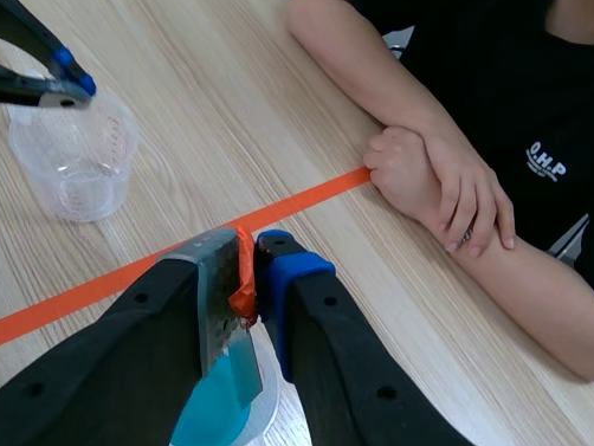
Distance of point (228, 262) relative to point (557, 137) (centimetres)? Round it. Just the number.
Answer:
52
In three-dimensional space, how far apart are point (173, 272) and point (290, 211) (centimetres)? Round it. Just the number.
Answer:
40
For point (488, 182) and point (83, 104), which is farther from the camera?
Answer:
point (488, 182)
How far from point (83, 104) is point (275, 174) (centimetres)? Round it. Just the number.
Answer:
26
